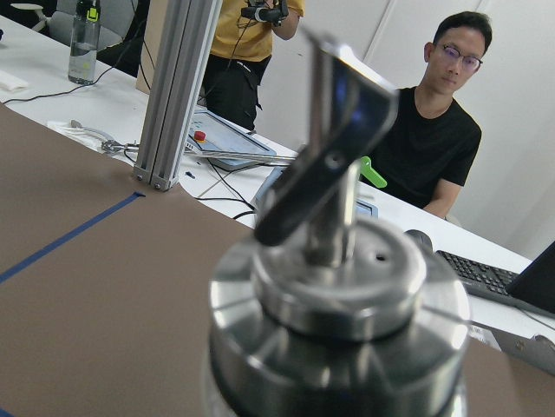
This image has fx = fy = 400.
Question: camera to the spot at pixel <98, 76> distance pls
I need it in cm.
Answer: 127.2

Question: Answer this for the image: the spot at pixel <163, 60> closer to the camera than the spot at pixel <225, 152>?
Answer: Yes.

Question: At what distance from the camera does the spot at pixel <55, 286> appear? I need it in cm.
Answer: 42.7

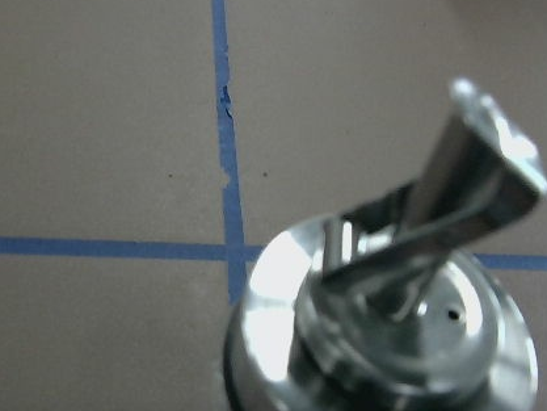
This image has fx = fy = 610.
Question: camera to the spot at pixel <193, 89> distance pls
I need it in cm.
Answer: 39.2

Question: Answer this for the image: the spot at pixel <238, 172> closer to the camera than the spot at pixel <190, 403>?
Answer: No.

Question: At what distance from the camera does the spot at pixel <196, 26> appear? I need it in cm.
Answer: 43.8

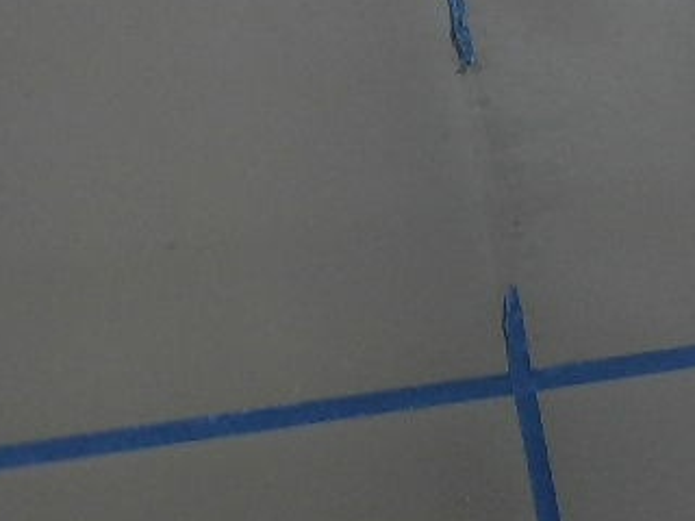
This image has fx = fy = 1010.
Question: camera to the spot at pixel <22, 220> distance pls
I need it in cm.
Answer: 43.5

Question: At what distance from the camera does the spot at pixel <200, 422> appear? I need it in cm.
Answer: 42.5

